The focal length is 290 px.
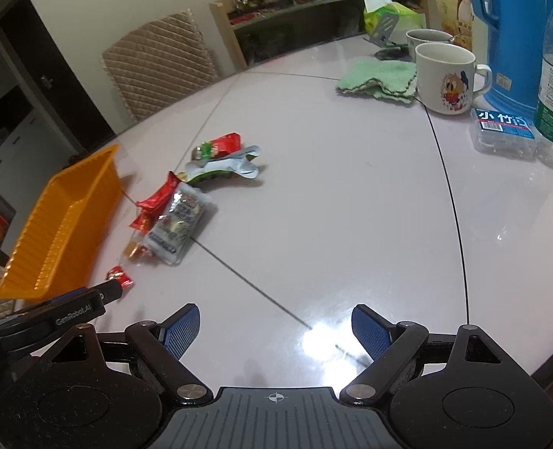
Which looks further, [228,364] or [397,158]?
[397,158]

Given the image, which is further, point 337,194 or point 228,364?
point 337,194

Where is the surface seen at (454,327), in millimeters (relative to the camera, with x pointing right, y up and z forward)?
(139, -78, 181)

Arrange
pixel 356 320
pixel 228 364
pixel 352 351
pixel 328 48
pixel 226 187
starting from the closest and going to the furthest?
pixel 356 320 → pixel 352 351 → pixel 228 364 → pixel 226 187 → pixel 328 48

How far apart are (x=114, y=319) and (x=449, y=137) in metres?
0.46

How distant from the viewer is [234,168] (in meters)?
0.34

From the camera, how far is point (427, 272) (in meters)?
0.22

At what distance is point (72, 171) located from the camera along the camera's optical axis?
0.44m

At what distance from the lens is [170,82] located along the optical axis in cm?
107.5

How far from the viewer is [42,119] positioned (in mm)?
2139

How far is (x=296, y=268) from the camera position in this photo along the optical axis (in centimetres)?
25.7

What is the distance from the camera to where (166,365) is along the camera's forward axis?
6.5cm

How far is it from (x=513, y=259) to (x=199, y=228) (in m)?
0.33

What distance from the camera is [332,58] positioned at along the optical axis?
533 millimetres

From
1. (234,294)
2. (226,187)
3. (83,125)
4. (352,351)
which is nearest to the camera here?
(352,351)

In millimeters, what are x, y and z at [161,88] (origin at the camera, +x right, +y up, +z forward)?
(-495, 596, 1083)

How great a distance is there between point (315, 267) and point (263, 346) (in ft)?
0.27

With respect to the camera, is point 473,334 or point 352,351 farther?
point 352,351

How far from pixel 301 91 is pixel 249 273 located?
345 millimetres

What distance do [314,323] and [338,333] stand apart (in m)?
0.02

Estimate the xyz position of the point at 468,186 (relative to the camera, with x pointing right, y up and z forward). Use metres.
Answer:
(0.202, 0.043, 0.253)

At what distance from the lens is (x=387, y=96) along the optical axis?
0.37 m

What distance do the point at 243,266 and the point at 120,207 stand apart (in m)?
0.26
